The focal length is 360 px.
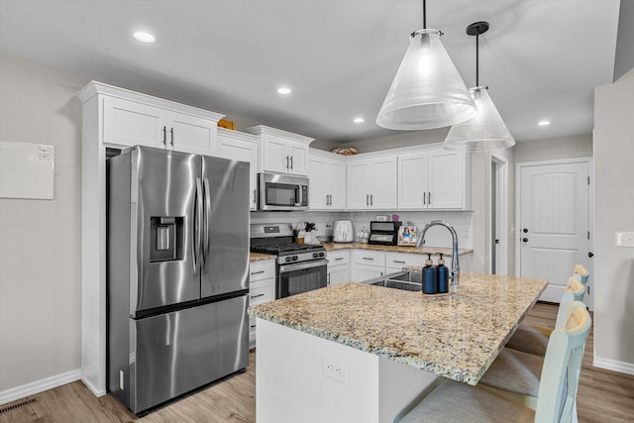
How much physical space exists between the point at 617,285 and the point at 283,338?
3.03m

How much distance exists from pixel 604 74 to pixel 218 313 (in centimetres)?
354

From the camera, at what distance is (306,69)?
2736 millimetres

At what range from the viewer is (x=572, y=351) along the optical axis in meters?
1.00

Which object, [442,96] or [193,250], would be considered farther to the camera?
[193,250]

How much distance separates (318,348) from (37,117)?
2.70 metres

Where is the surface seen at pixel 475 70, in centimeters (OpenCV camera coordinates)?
(120, -107, 271)

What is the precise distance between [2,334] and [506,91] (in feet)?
14.4

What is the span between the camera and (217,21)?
6.72 ft

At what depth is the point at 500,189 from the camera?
17.0 ft

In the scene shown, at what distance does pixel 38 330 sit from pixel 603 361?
4.53 m

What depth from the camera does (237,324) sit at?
2.91 m

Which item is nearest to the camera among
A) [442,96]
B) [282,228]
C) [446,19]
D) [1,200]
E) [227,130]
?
[442,96]

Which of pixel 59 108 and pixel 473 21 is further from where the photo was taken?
pixel 59 108

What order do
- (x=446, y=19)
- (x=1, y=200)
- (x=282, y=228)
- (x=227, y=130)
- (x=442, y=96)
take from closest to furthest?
1. (x=442, y=96)
2. (x=446, y=19)
3. (x=1, y=200)
4. (x=227, y=130)
5. (x=282, y=228)

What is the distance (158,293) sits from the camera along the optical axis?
2.43 m

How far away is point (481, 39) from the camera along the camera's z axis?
2.24m

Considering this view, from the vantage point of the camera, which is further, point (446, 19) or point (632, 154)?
point (632, 154)

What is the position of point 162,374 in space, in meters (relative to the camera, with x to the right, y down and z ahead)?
(-1.05, 1.12, 2.45)

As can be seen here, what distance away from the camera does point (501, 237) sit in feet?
16.9

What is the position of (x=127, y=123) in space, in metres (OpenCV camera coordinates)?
(-1.43, -0.66, 2.68)

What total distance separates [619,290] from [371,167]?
2883 mm

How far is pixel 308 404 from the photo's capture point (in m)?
1.39
